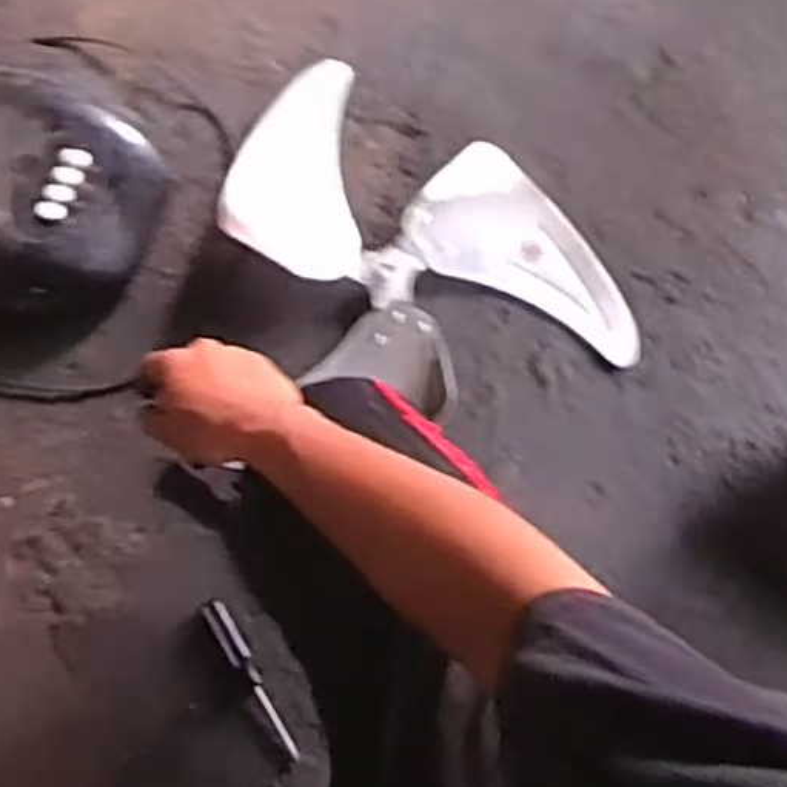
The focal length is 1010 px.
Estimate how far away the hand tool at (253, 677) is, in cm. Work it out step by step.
Edge pixels: (206, 600), (300, 760)
Actual size across the line of sight ≈ 15.4 cm
Size in pixels = √((300 - 206)² + (760 - 600)²) = 186 px
Distance = focal length · actual size / size in pixels = 1010 · 15.4 / 186 = 83.6 cm
